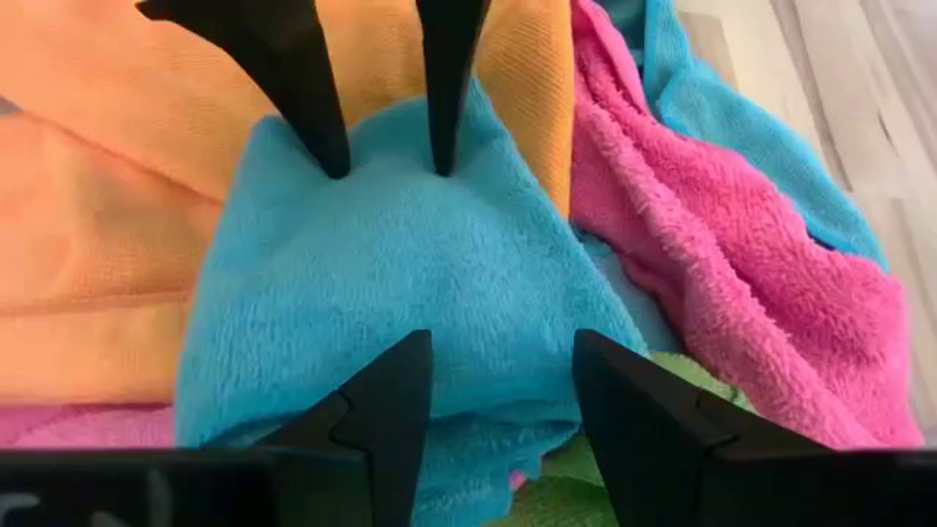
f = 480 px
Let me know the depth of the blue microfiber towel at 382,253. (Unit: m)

0.124 metres

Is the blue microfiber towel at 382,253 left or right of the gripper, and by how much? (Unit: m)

left by 0.032 metres

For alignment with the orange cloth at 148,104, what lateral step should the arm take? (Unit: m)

left by 0.139 metres

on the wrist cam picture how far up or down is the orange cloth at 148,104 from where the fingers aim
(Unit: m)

up by 0.050 metres

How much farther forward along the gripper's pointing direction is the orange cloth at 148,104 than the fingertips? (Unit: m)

0.106 metres

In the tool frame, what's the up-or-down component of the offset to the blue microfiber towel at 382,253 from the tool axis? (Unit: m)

up by 0.015 metres

